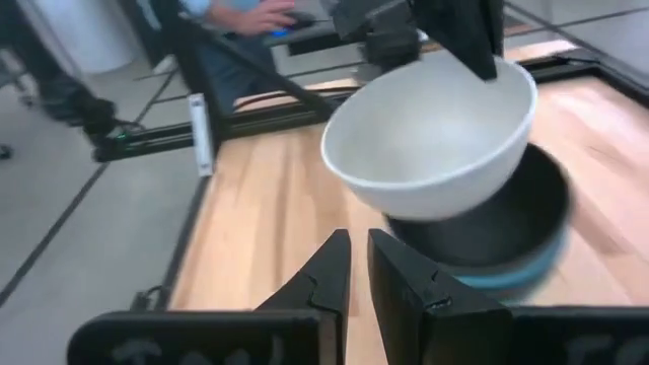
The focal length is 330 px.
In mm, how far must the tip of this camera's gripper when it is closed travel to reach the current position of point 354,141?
170

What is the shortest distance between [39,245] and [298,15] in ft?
5.985

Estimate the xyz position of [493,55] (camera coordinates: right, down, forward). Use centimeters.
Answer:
(12.4, -9.5, 24.1)

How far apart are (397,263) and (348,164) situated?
0.591 ft

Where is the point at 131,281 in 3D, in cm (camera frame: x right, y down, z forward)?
(-86.2, 43.4, 145.6)

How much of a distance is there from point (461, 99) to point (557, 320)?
25.9cm

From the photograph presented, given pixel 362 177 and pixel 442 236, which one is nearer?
pixel 362 177

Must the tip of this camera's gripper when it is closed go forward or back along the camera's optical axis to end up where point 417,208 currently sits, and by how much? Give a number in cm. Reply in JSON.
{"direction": "forward", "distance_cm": 9.9}

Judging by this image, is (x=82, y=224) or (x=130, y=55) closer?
(x=82, y=224)

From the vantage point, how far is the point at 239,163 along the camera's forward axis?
1.970 ft

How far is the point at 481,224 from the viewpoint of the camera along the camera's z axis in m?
0.318

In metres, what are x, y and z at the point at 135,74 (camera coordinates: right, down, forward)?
(-2.100, -1.208, 3.621)

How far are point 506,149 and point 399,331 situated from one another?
0.143m

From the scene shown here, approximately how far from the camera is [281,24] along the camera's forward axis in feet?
3.097

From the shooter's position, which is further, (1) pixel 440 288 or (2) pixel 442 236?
(2) pixel 442 236

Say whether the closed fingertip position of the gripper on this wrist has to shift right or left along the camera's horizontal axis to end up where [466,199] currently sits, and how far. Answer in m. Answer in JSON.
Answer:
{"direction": "right", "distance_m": 0.077}

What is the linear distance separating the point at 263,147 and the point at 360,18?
1.451ft

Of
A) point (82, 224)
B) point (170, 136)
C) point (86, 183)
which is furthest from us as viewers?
point (86, 183)

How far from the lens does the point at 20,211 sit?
2003 mm

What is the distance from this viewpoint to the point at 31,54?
553 millimetres

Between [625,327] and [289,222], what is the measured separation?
44.5 centimetres

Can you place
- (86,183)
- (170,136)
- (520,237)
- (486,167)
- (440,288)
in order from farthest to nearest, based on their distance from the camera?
(86,183), (170,136), (520,237), (486,167), (440,288)

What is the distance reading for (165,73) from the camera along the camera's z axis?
3.465 m

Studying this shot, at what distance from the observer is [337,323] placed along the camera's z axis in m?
0.058

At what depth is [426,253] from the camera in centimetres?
30.4

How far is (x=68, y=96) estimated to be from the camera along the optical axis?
0.597 m

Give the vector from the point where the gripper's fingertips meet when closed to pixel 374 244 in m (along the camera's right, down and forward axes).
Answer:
(0.004, 0.000, -0.011)
